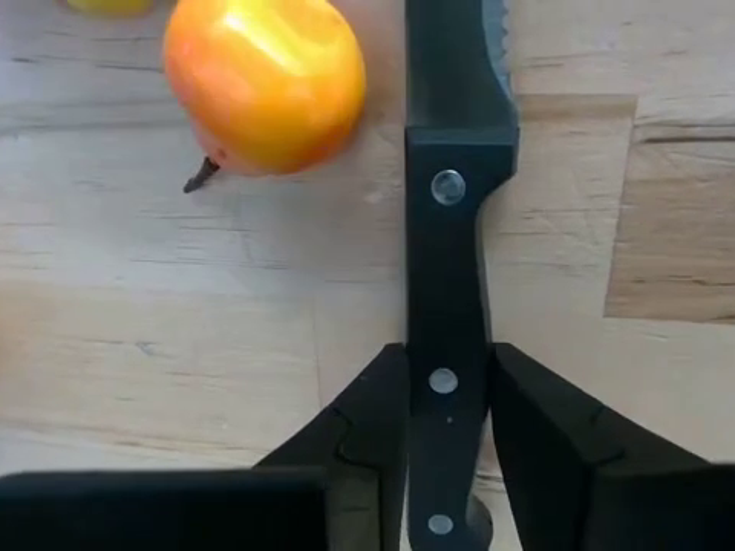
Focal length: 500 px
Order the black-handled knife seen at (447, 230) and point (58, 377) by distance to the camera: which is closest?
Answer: the black-handled knife seen at (447, 230)
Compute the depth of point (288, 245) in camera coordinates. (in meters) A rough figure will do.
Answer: about 0.11 m
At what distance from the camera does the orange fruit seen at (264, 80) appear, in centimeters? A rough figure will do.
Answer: about 7 cm
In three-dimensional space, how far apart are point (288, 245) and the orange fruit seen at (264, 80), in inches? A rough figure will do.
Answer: about 2 in
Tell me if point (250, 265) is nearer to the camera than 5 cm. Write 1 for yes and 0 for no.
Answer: 0
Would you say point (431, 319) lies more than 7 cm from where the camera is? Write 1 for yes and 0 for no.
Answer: 1
